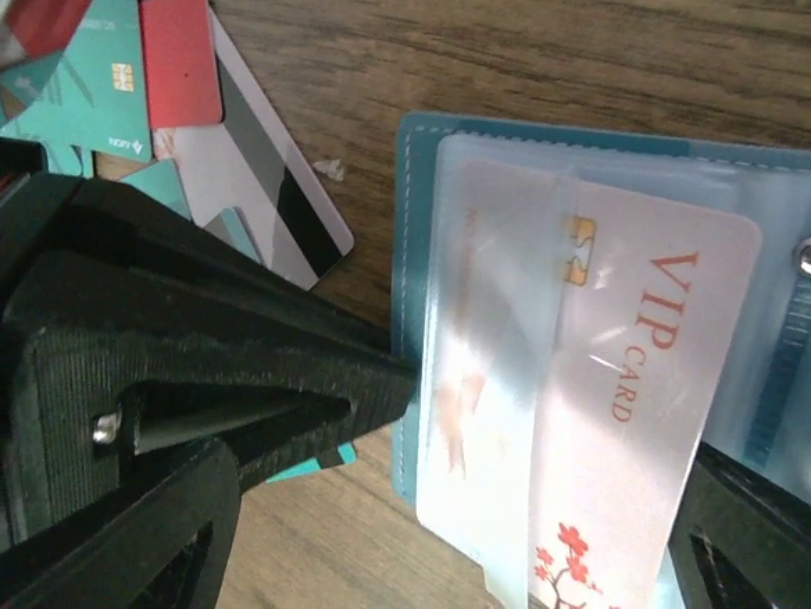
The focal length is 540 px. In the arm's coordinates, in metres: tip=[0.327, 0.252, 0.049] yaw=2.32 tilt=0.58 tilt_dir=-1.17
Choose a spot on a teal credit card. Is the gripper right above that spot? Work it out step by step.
Teal credit card: pixel (90, 104)
Where the gripper would land: (493, 430)
Gap right in the image ≈ -0.164 m
Gap up in the image ≈ 0.069 m
Image right, in the arm's axes = (cos(yaw), sin(yaw)) = (cos(2.32), sin(2.32)) = (-0.681, 0.732)
Image up, in the arm's axes = (-sin(yaw), cos(yaw)) = (-0.732, -0.681)
Move = gap right × image right + gap up × image up = -0.164 × (-0.681, 0.732) + 0.069 × (-0.732, -0.681) = (0.061, -0.167) m
New position = tip + move = (0.327, 0.252) + (0.061, -0.167) = (0.388, 0.085) m
Length of the move = √(0.061² + (-0.167)²) = 0.178 m
Lined up (within 0.02 m)? 0.178 ≥ 0.02, so no
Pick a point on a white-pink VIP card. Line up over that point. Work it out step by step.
White-pink VIP card: pixel (658, 269)
Where the gripper would land: (493, 430)
Gap right in the image ≈ 0.029 m
Gap up in the image ≈ 0.037 m
Image right, in the arm's axes = (cos(yaw), sin(yaw)) = (cos(2.32), sin(2.32)) = (-0.681, 0.732)
Image up, in the arm's axes = (-sin(yaw), cos(yaw)) = (-0.732, -0.681)
Move = gap right × image right + gap up × image up = 0.029 × (-0.681, 0.732) + 0.037 × (-0.732, -0.681) = (-0.047, -0.004) m
New position = tip + move = (0.327, 0.252) + (-0.047, -0.004) = (0.280, 0.248) m
Length of the move = √((-0.047)² + (-0.004)²) = 0.047 m
Lined up already (within 0.02 m)? 0.047 ≥ 0.02, so no
